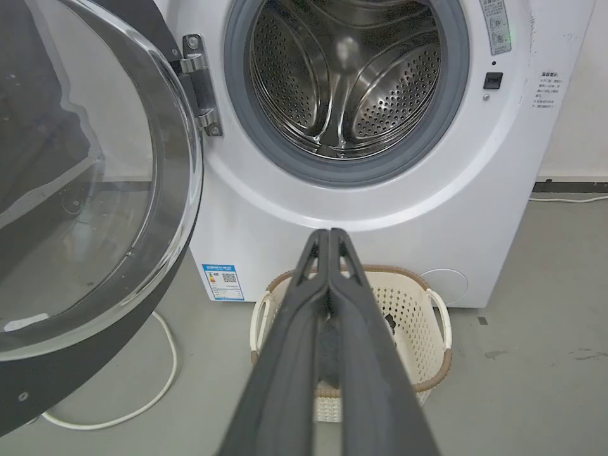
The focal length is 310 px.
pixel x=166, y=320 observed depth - 72.6cm.
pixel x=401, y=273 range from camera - 56.4cm.
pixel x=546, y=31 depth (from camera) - 32.7cm.
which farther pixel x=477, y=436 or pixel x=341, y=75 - Pixel x=341, y=75.
